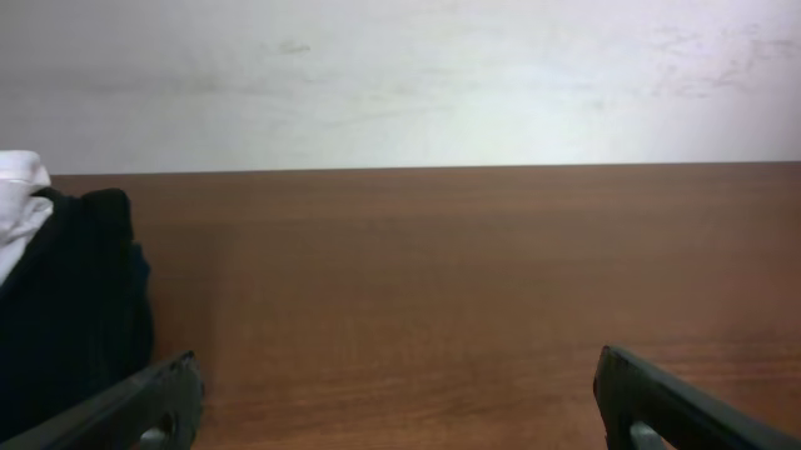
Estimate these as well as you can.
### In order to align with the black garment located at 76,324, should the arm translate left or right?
left

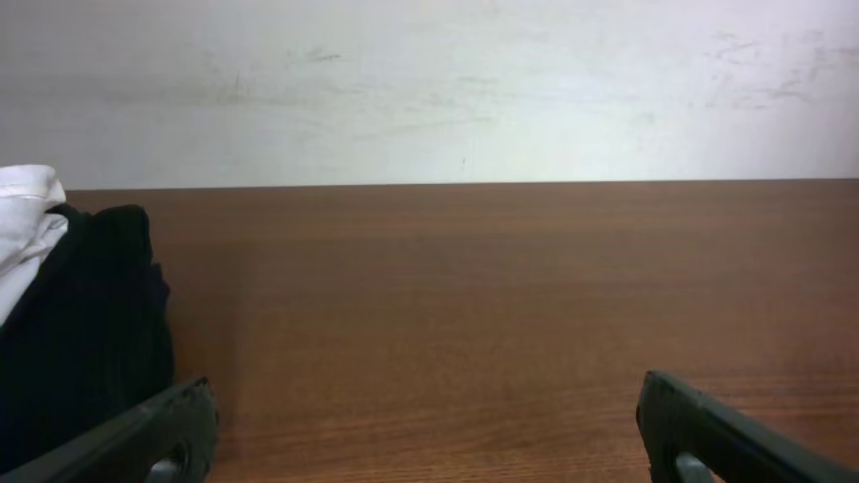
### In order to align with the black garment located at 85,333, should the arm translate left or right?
left

